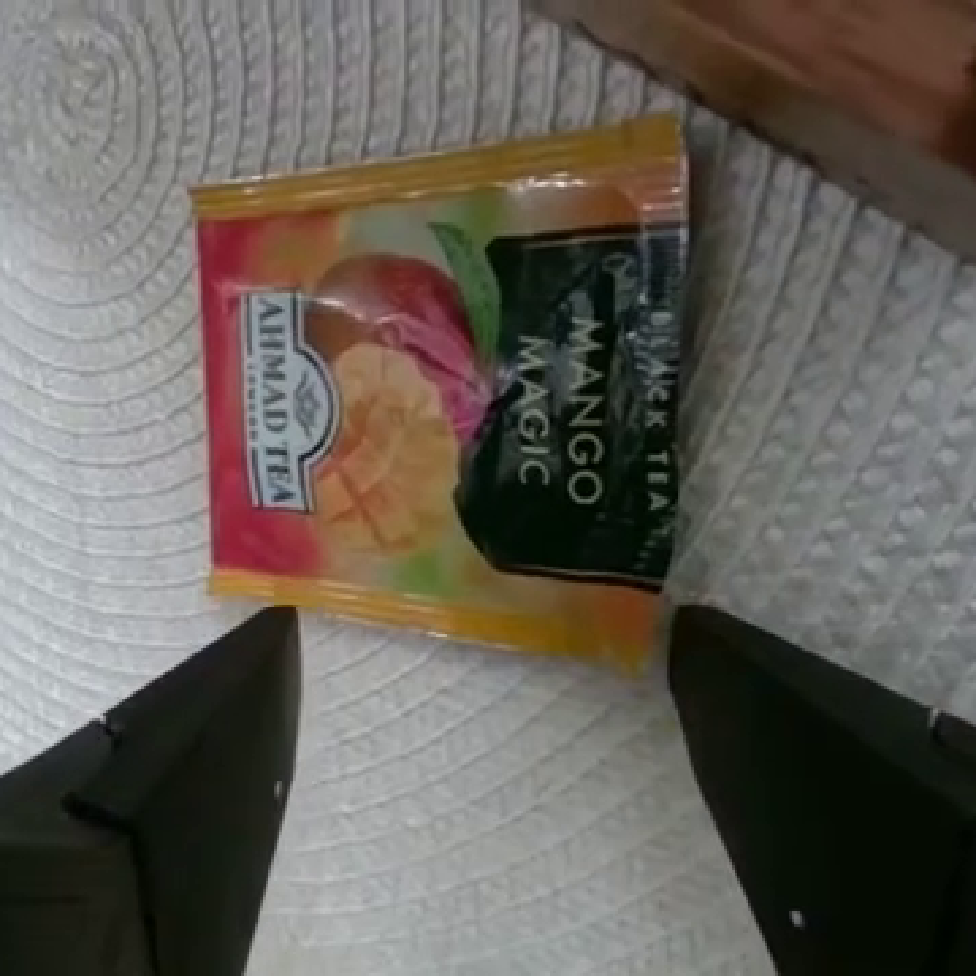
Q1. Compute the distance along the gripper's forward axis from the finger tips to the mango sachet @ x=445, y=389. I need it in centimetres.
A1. 1.5 cm

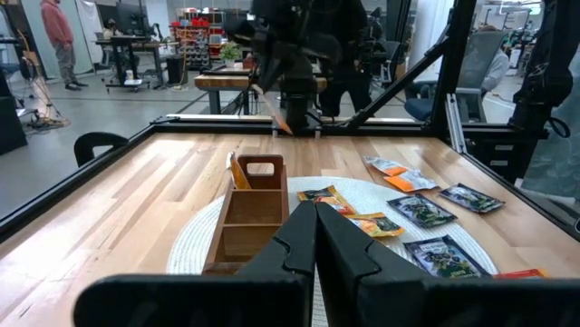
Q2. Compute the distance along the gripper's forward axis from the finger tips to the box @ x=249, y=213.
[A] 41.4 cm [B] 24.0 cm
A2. B

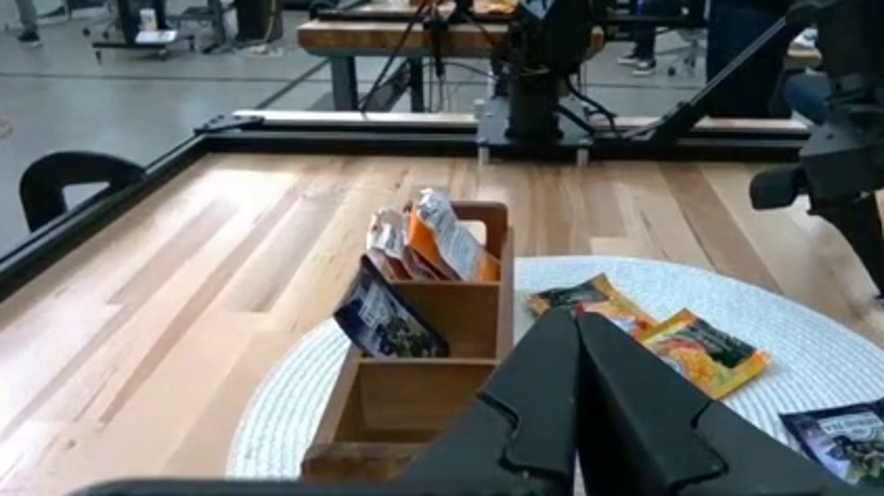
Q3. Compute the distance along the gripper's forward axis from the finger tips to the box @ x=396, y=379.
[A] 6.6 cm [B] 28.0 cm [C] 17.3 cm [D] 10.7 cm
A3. C

